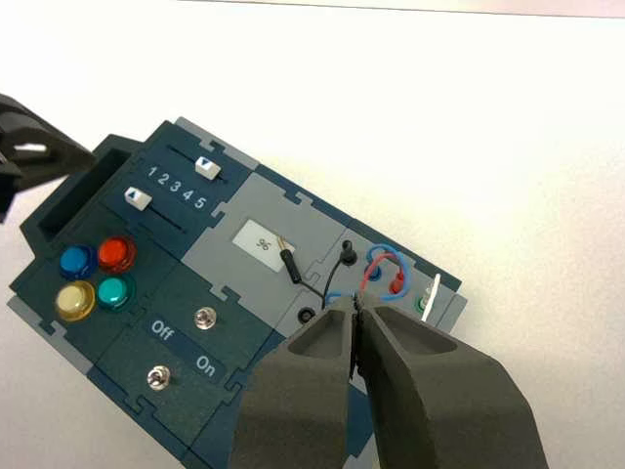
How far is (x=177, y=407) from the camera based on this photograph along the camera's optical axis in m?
0.305

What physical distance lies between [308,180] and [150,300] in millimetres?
180

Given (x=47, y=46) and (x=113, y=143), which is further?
(x=47, y=46)

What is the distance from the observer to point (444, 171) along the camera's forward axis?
1.313ft

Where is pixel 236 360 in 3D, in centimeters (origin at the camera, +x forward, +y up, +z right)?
(31.3, -9.4, -5.6)

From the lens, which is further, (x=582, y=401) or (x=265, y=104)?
(x=265, y=104)

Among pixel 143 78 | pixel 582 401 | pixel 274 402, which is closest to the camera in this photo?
pixel 274 402

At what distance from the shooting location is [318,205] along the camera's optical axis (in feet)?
1.153

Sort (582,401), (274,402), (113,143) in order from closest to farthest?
1. (274,402)
2. (582,401)
3. (113,143)

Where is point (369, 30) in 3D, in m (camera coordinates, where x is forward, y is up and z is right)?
(0.476, 0.237, 0.066)

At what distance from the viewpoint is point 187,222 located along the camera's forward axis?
36.0 centimetres

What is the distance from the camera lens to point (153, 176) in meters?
0.381

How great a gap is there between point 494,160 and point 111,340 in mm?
375

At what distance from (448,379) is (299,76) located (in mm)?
439

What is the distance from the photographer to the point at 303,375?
0.255 feet

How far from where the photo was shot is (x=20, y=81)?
1.665 ft

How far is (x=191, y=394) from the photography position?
0.307 metres

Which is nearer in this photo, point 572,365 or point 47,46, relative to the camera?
point 572,365

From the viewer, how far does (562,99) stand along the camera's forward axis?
1.360 ft

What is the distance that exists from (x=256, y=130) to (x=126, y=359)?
25.2 cm

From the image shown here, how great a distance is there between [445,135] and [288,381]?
1.273 feet

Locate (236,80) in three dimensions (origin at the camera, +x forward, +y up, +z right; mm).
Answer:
(470, 174, -85)

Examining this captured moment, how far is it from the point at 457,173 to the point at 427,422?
363 mm
